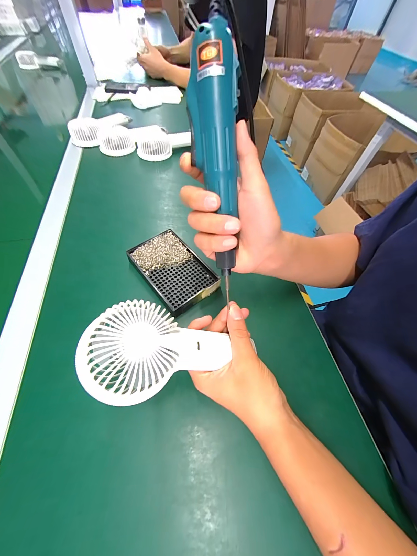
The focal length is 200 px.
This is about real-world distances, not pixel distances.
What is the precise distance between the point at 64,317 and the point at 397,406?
1.424ft

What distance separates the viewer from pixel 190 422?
0.764ft

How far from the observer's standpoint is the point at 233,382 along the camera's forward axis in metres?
0.197

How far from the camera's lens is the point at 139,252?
33.6cm

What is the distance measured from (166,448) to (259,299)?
0.223m

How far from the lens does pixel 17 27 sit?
1019mm

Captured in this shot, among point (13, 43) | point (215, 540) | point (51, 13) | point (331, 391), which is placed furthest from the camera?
point (51, 13)

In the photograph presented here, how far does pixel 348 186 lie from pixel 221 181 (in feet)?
4.109

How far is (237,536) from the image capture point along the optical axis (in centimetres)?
18.5

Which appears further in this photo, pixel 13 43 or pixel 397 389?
pixel 13 43

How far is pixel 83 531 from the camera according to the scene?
18.5cm

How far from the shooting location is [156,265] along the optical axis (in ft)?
1.077

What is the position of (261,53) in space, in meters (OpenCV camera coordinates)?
(0.184, -0.785, 0.705)

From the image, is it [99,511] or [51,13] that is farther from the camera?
[51,13]

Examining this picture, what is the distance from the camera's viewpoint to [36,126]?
1.354 metres

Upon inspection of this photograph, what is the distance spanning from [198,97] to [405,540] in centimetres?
40.6

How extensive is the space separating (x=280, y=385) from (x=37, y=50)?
1.924 metres

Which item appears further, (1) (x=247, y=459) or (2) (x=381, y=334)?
(2) (x=381, y=334)

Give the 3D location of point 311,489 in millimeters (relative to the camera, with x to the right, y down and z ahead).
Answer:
(85, 175, 165)

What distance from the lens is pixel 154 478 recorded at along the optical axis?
0.206 metres

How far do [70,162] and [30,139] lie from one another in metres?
1.288

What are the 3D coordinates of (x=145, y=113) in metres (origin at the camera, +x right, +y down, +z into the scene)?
(-0.206, -0.536, 0.659)

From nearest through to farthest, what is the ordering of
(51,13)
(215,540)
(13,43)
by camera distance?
(215,540)
(13,43)
(51,13)
